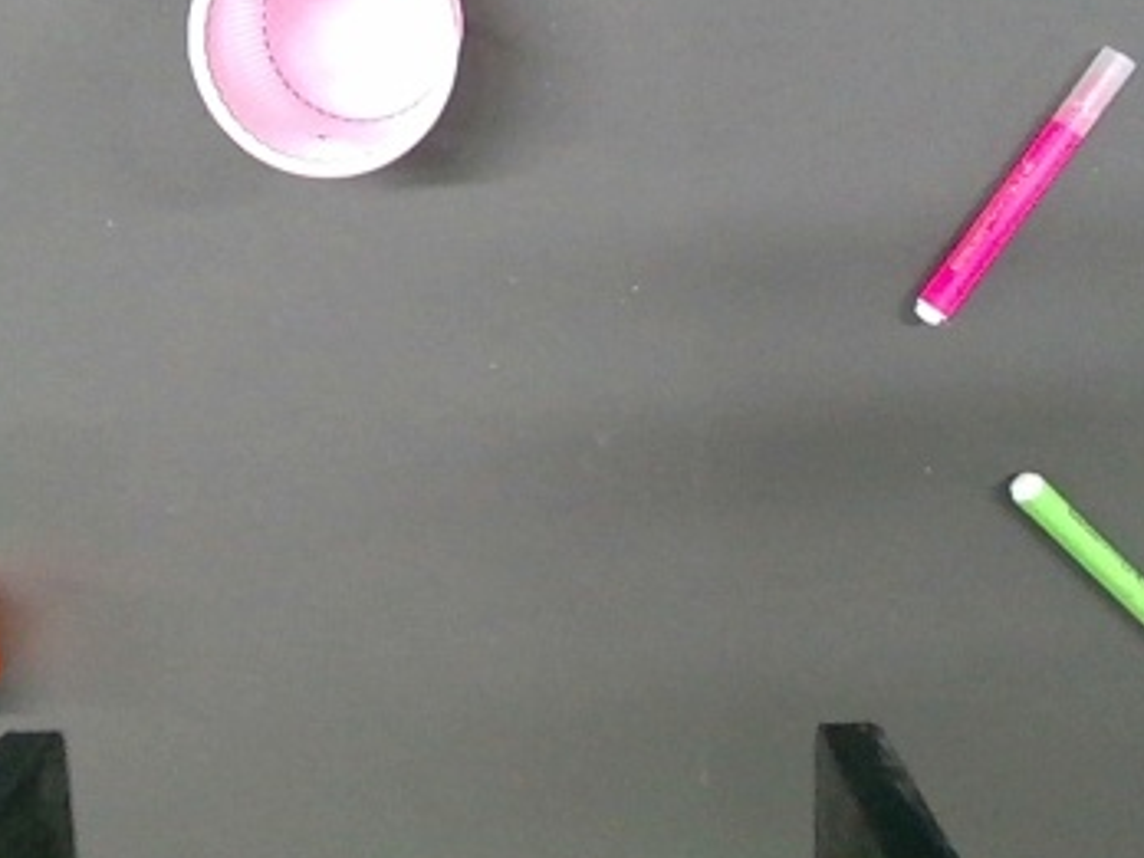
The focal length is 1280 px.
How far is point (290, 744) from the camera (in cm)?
62.0
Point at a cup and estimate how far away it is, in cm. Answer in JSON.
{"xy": [327, 18], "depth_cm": 51.3}
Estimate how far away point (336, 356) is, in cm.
56.1
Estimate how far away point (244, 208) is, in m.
0.54
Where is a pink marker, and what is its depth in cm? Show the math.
Location: (1050, 152)
Edge pixels: (926, 319), (1123, 52)
Size in the image = sqrt((1123 - 926)**2 + (319 - 52)**2) = 332 px
Real size ~ 13.5 cm
Distance from the camera = focal length * real size / size in the image = 1280 * 13.5 / 332 = 52.0 cm
